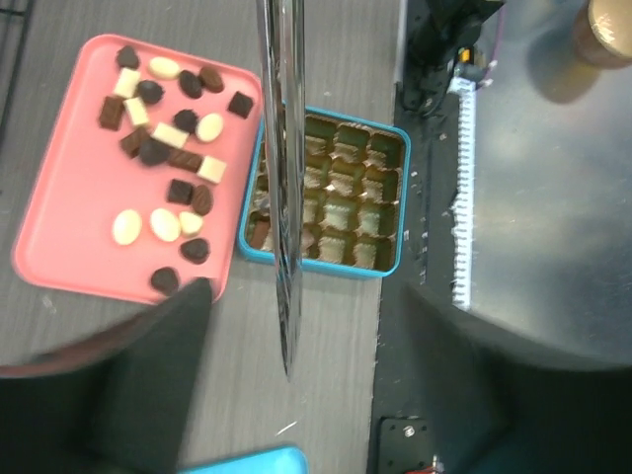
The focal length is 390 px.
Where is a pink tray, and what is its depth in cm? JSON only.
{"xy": [66, 251], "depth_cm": 41.8}
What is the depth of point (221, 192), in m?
0.466
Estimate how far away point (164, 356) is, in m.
0.099
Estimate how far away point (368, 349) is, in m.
0.477
